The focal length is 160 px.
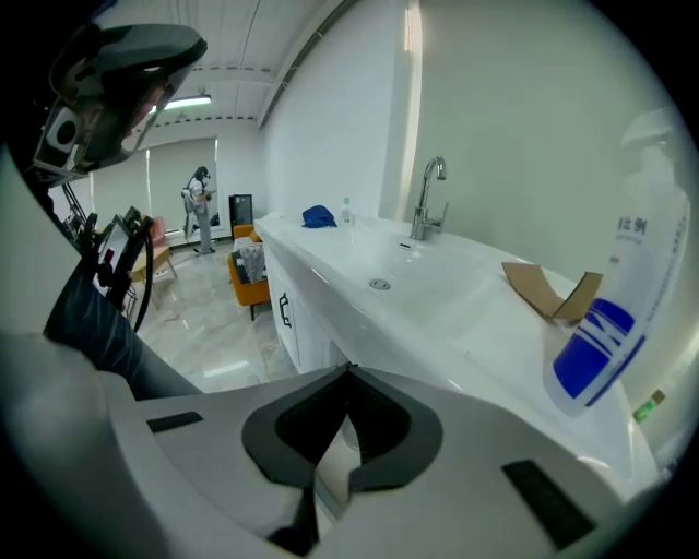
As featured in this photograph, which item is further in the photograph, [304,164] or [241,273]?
[304,164]

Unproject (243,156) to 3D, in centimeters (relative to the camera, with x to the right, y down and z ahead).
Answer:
(-238.9, -284.2, 262.7)

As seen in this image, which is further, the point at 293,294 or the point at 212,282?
the point at 212,282

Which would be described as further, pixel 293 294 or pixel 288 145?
pixel 288 145

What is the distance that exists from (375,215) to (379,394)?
2.596 feet

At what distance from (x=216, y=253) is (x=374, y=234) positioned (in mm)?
3018

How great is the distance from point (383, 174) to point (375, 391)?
813mm

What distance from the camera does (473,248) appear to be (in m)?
0.411

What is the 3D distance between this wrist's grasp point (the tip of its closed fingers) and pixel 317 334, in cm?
24.8

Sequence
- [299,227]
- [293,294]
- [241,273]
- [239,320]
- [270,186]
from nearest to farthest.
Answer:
[293,294] < [299,227] < [241,273] < [239,320] < [270,186]

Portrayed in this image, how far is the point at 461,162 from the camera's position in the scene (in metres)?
0.499

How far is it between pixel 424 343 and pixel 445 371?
0.95 inches

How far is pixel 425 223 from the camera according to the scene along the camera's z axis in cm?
49.0

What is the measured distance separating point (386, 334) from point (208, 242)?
359.8 cm

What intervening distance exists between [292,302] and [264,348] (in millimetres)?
731

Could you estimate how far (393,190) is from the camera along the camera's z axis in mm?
719

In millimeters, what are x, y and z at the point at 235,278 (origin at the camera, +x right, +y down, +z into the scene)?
(-791, -41, 970)

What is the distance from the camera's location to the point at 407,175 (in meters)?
0.707

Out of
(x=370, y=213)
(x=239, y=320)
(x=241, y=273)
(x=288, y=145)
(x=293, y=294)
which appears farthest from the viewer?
(x=288, y=145)

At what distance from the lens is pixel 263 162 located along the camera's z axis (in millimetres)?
2736

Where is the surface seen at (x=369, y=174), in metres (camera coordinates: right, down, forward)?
(0.092, -0.548, 0.705)

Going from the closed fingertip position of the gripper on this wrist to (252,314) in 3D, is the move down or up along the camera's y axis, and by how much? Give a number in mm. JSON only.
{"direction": "down", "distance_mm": 183}

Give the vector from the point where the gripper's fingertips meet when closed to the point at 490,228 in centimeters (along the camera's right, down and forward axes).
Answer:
(54.7, -27.1, 38.7)

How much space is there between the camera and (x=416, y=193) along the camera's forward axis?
2.342 feet

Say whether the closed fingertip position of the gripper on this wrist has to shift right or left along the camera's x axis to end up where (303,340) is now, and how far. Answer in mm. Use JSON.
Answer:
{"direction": "left", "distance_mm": 139}

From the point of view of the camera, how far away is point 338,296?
0.159 meters

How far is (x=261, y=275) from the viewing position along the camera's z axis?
1.049 meters
